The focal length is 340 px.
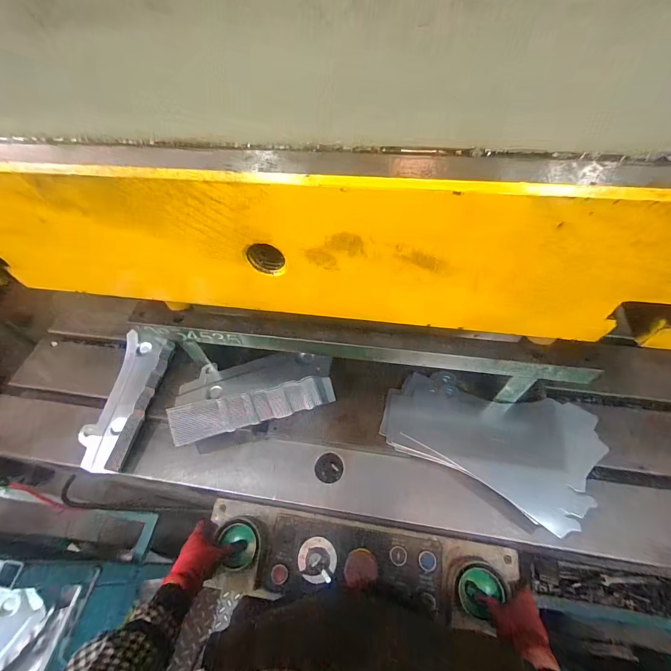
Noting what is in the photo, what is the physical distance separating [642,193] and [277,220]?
150 mm

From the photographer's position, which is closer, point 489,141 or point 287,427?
point 489,141

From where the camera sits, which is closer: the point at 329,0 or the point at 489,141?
the point at 329,0

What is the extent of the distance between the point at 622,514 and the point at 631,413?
195 millimetres

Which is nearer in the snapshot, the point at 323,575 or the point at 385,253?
the point at 385,253

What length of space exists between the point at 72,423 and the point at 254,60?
90.4 cm

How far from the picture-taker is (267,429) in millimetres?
634

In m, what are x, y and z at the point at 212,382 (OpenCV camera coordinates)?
(-0.243, 0.092, 0.663)

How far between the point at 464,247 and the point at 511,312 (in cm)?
6.0

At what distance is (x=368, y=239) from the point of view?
16.6cm

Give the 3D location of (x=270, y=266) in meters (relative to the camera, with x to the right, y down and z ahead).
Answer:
(-0.039, -0.041, 0.199)

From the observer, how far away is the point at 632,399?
666mm

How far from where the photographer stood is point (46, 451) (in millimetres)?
717

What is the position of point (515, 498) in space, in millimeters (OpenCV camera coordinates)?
(288, 261, 536)

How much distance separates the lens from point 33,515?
158.3 cm

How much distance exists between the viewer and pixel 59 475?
0.981m

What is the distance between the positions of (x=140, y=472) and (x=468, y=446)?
0.607m

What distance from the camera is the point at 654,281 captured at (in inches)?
6.21

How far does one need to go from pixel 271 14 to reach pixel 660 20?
0.415 feet

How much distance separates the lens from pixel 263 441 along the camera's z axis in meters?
0.648

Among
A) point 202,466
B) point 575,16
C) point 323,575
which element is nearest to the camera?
point 575,16

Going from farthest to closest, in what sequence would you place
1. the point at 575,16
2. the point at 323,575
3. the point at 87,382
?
the point at 87,382 → the point at 323,575 → the point at 575,16

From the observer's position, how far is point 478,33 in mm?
114
